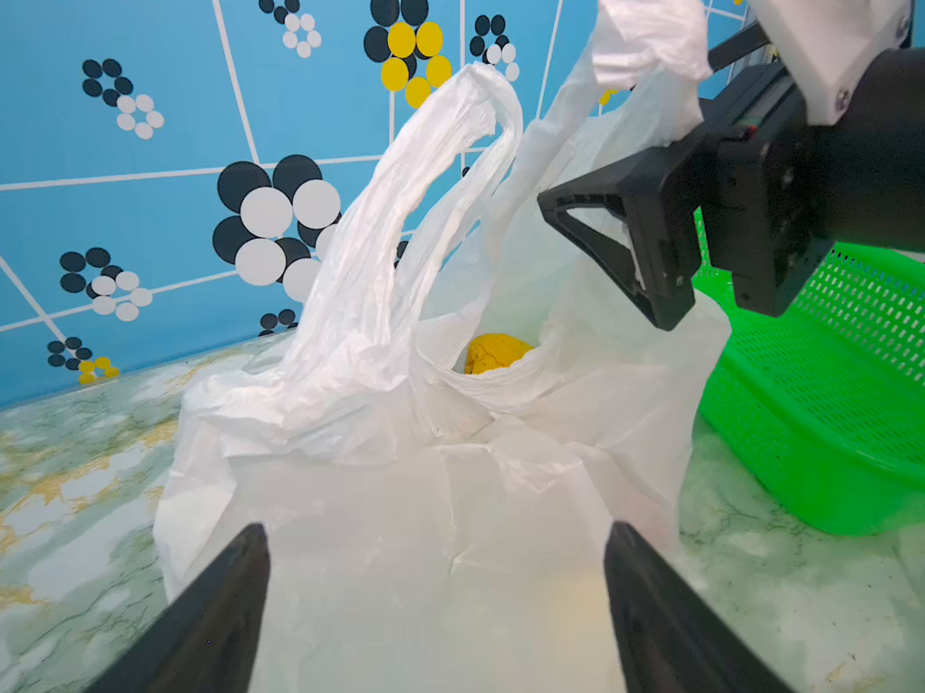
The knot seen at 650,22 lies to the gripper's right.
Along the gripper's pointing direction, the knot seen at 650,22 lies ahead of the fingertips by 3.5 inches.
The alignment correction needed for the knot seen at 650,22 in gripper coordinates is 2.6 inches to the right and 3.7 inches up.
